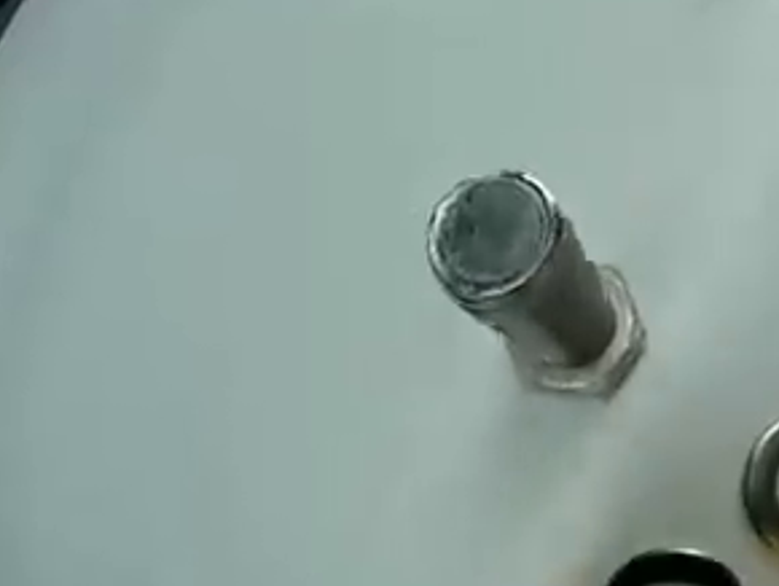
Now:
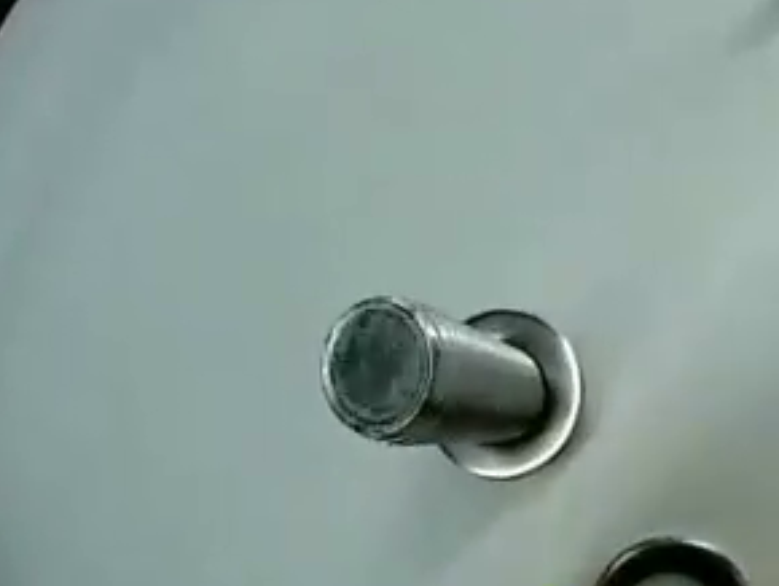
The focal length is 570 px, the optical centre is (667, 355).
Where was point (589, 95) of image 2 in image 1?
[585, 56]
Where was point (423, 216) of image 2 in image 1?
[445, 187]
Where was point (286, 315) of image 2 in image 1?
[315, 311]
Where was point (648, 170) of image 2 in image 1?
[655, 110]
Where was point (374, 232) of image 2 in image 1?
[397, 212]
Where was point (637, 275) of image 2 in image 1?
[666, 200]
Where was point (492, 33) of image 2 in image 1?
[478, 20]
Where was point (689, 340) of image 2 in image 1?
[726, 248]
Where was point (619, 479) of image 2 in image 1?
[689, 389]
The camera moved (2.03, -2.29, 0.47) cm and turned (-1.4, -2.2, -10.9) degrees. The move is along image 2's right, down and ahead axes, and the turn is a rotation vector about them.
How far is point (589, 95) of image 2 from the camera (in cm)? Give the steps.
Match in image 1: (585, 56)
Lens distortion: too large to triangulate
Depth by eye ≈ 14.4 cm
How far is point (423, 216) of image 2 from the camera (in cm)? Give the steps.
Match in image 1: (445, 187)
Lens distortion: too large to triangulate
Depth by eye ≈ 14.0 cm
